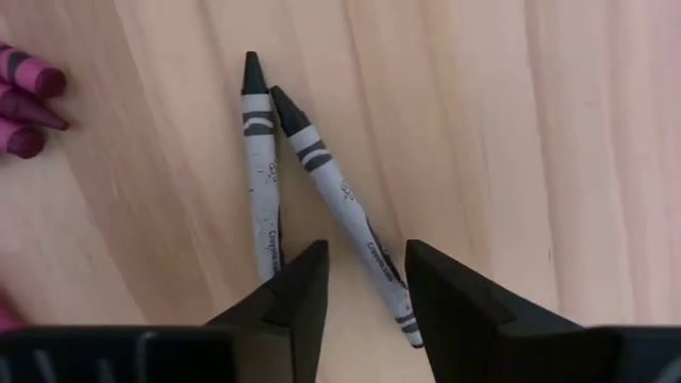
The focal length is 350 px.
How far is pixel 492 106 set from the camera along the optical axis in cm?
11.1

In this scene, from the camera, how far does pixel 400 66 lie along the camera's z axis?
10.5cm

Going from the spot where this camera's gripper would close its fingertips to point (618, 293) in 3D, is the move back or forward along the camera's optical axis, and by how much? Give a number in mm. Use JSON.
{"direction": "forward", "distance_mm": 20}

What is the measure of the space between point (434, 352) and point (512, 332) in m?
0.03

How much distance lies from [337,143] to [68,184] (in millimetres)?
79

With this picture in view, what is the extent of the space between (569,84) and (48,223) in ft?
0.55

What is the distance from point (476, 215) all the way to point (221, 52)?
9.4cm

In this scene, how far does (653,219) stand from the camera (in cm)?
12.6

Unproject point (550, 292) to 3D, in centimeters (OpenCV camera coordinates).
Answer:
(7.7, 3.6, 12.5)

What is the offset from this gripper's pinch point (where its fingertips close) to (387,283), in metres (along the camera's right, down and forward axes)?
(0.005, 0.010, 0.001)

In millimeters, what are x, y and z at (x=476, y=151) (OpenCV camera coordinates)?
(45, -14, 112)

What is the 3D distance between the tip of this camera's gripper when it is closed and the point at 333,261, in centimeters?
1.3

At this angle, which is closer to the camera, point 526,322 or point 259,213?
point 526,322

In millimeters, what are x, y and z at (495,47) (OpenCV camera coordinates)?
(49, -46, 108)

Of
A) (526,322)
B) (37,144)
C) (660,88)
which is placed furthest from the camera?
(660,88)

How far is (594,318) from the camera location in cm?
13.0

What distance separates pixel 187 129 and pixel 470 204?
0.09 meters

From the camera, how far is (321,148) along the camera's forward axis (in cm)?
10.1

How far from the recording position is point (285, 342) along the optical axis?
5.3cm

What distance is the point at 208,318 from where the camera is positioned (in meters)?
0.11

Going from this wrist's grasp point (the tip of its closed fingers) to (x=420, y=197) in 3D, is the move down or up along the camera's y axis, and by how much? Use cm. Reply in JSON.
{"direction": "up", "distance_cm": 1.7}

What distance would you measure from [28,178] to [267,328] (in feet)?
0.30

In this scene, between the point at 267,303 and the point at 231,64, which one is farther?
the point at 231,64

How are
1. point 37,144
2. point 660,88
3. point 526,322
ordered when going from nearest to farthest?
point 526,322
point 37,144
point 660,88

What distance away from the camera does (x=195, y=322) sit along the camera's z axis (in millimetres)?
110

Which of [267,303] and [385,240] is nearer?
[267,303]

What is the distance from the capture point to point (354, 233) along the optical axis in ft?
0.35
